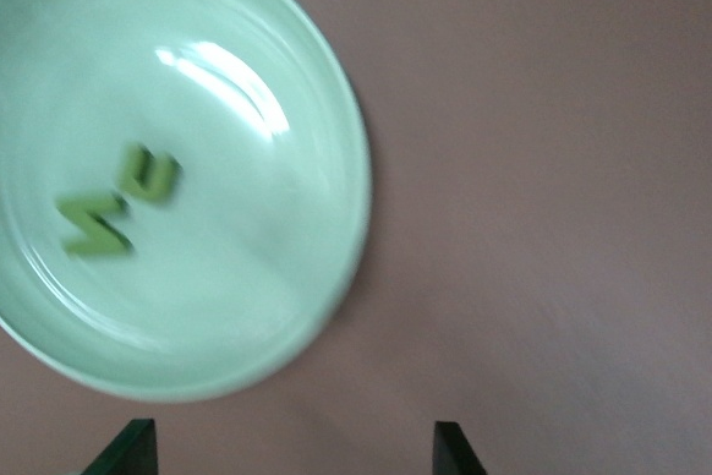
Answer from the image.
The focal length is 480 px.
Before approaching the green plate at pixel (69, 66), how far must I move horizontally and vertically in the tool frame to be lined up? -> 10.6 centimeters to the left; 14.9 centimeters up
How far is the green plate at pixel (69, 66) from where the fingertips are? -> ~19.3 centimeters
